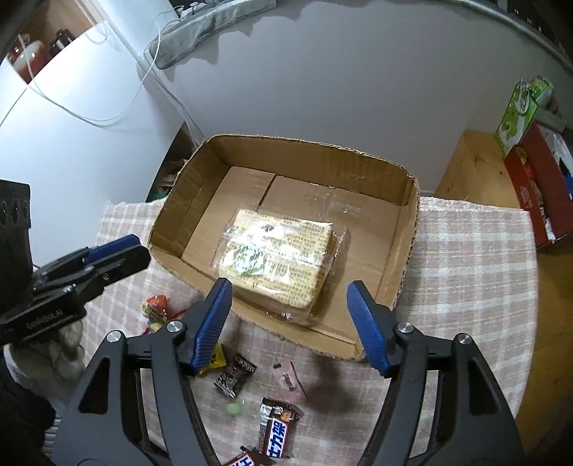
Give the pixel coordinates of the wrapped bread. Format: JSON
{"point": [278, 256]}
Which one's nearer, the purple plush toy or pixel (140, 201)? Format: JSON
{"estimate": null}
